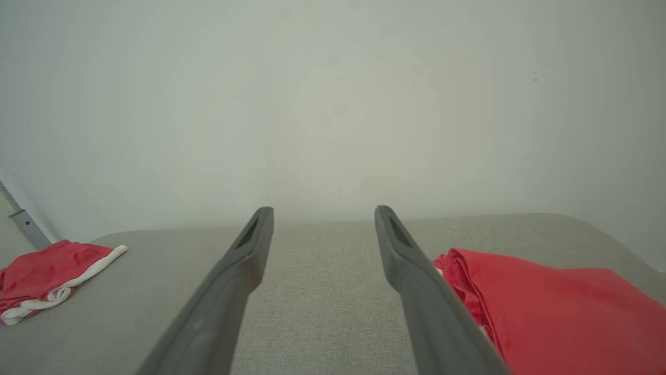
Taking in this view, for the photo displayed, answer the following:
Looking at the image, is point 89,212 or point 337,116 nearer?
point 337,116

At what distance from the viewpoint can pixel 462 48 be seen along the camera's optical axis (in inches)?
17.25

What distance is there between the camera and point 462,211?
0.570 m

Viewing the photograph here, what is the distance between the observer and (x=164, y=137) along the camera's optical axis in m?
0.612

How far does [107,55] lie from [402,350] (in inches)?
31.04

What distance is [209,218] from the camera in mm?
699

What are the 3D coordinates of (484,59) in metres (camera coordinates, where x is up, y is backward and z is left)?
(0.221, -0.440, -0.267)

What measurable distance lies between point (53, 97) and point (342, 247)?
0.829m

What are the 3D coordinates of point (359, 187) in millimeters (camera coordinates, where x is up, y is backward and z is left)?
(-5, -586, -64)

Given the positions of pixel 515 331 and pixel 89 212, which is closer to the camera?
pixel 515 331

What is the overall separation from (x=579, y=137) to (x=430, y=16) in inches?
14.18

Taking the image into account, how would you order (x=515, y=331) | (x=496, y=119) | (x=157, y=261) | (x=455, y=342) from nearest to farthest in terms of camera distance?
(x=455, y=342) → (x=515, y=331) → (x=157, y=261) → (x=496, y=119)

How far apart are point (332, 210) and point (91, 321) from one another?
18.02 inches

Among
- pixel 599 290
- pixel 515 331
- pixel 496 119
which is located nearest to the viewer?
pixel 515 331

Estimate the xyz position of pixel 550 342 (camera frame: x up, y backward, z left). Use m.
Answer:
(-0.133, -0.206, -0.185)

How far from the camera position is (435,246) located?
37.6 centimetres

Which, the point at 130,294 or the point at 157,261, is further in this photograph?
the point at 157,261

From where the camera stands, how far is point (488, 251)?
0.351 meters

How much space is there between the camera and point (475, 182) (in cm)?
53.6

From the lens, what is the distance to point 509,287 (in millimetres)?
253

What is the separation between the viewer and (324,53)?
18.78 inches

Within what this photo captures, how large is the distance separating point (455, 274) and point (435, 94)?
1.101ft

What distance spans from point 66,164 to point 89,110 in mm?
223
